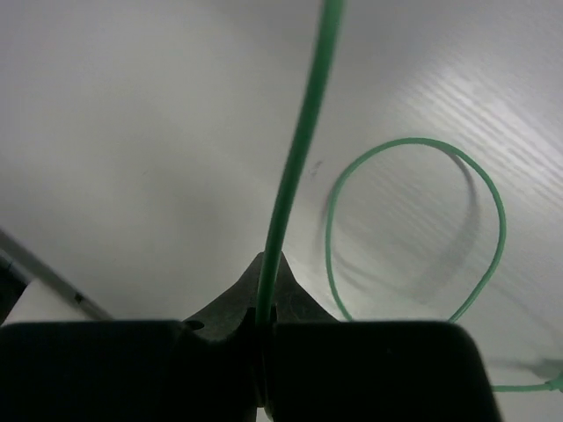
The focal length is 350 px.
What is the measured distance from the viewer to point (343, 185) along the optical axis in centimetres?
22.3

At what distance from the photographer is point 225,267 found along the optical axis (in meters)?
0.246

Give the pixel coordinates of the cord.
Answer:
[300,149]

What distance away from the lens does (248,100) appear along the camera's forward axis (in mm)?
221

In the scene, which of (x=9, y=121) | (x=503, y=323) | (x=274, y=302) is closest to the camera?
(x=274, y=302)

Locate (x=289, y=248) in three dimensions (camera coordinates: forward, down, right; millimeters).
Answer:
(236, 24, 4)

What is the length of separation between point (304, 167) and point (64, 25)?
0.608ft

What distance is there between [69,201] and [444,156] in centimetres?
26.1

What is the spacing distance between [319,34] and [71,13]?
16.4 cm

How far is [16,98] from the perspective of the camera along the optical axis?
0.798 ft

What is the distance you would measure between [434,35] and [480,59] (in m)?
0.030

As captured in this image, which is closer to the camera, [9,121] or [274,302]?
[274,302]

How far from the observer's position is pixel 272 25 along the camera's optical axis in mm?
210

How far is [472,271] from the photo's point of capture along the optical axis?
0.726ft

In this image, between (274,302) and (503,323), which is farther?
(503,323)

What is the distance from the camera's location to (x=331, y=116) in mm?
216

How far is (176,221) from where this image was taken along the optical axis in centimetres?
24.4

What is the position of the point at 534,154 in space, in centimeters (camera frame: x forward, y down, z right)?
(20.2, -3.5, 14.8)
